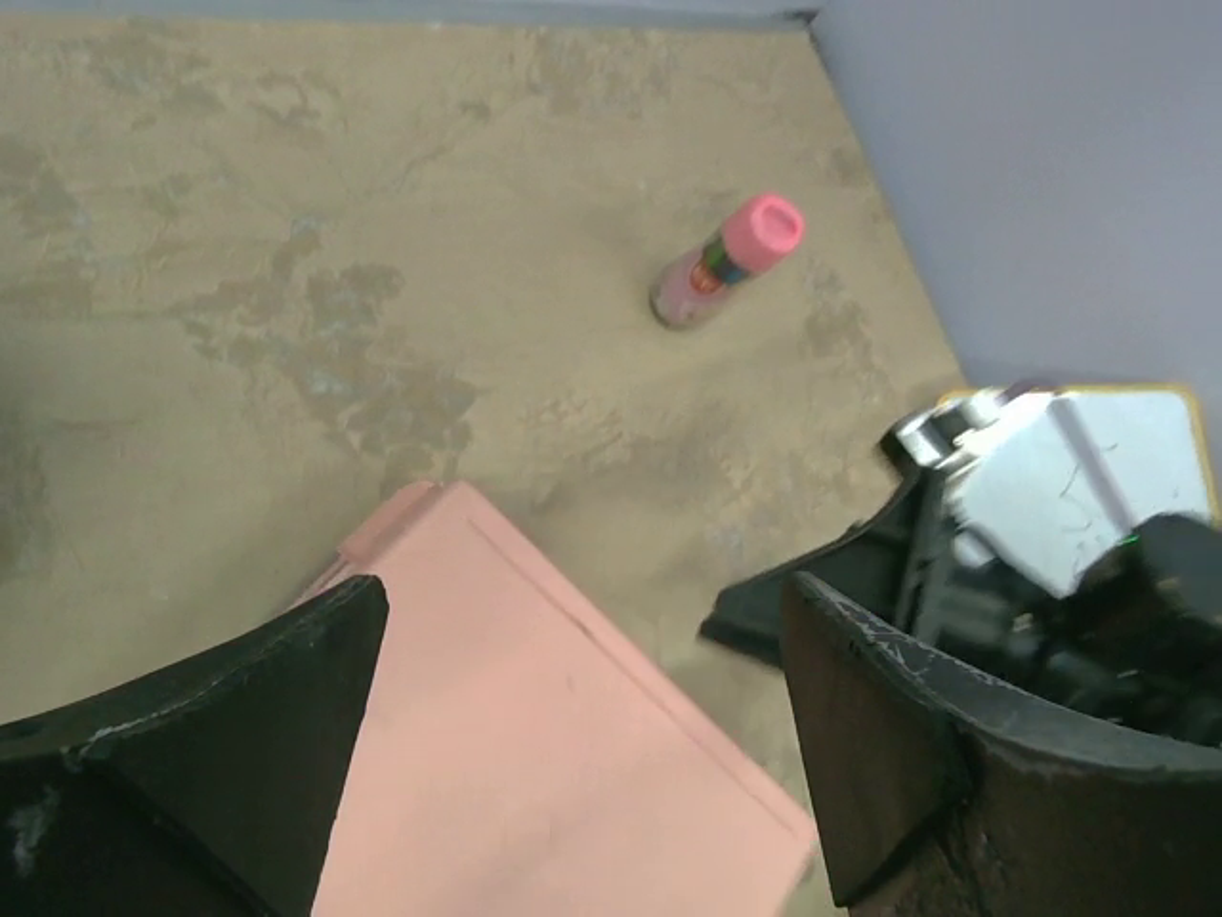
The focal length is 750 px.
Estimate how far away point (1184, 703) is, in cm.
31.5
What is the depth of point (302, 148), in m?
0.46
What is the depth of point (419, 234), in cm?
47.8
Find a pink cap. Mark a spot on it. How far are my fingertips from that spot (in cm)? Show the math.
Where the fingertips would meet: pixel (579, 590), depth ≈ 14.8 cm
Pink cap: pixel (766, 228), depth ≈ 45.7 cm
Ahead = object depth − fingertip depth = 45.7 − 14.8 = 30.9 cm
Right of the fingertips ≈ 9.8 cm
Down from the fingertips ≈ -17.1 cm
Straight-line distance = √(ahead² + right² + down²) = √(30.9² + 9.8² + (-17.1)²) = 36.7 cm
